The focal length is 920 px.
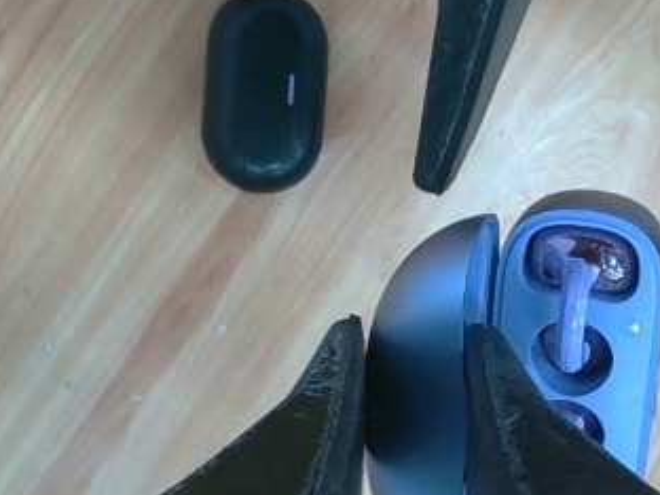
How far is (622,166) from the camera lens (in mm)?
336

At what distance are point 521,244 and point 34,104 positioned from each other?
0.213m

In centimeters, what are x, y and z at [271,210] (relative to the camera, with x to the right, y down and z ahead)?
(-1.9, -1.3, 32.1)

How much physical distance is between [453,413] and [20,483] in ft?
0.752

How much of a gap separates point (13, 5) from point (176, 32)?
0.169ft

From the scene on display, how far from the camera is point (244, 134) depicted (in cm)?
29.6

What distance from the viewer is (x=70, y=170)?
1.024ft

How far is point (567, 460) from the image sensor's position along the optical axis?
88 mm

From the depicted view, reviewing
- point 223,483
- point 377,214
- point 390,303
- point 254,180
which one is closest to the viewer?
point 223,483

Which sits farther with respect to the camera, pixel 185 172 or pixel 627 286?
pixel 185 172

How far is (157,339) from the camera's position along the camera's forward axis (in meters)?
0.320

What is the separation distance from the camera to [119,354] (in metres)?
0.319

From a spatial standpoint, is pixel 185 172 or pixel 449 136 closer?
pixel 449 136

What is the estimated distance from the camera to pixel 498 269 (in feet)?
0.478

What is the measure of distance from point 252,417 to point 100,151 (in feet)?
0.343

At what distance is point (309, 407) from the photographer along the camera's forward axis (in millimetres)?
104

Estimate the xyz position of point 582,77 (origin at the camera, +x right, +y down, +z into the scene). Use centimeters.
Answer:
(9.4, -6.3, 33.2)

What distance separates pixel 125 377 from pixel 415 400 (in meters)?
0.205

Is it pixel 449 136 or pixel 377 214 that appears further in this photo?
pixel 377 214

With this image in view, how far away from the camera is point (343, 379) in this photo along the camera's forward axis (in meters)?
0.113

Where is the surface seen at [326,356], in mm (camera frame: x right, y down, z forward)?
(0, 14, 122)

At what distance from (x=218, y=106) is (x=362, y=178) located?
0.058 meters

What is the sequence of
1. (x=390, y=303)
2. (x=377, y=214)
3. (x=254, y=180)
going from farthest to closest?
(x=377, y=214) → (x=254, y=180) → (x=390, y=303)
